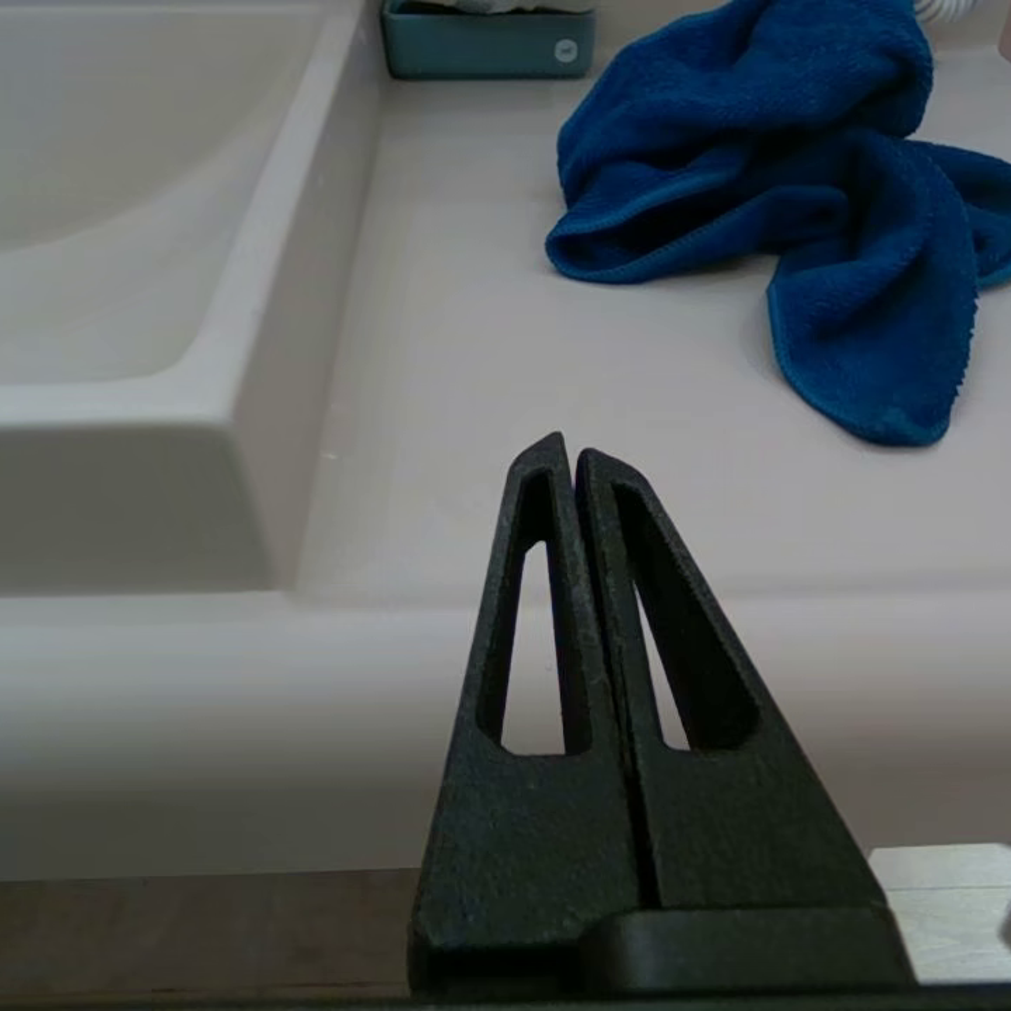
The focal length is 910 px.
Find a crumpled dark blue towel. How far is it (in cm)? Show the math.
Pixel: (806, 184)
Edge pixels: (607, 66), (1002, 283)
Apparent span = √((1002 - 607)² + (283 - 66)²) = 451 px
Physical span ≈ 17.6 cm
Depth = focal length · physical span / apparent span = 910 · 17.6 / 451 = 35.5 cm
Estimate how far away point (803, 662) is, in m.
0.215
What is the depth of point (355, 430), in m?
0.285
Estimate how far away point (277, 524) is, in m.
0.229
